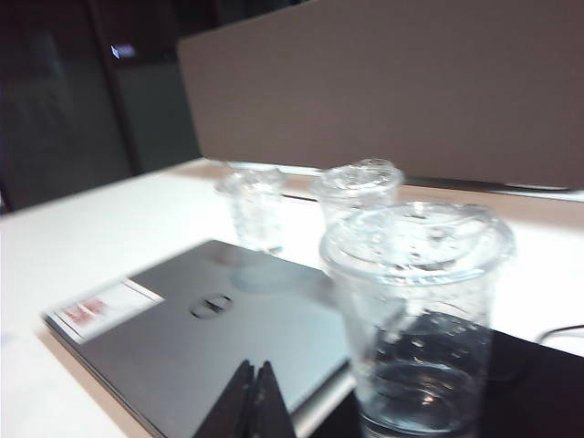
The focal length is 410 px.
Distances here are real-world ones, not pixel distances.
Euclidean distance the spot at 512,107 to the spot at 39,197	113.3 inches
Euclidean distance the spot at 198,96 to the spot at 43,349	32.1 inches
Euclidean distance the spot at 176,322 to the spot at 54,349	5.3 inches
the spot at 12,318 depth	19.7 inches
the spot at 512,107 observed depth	23.0 inches
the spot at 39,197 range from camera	105.9 inches
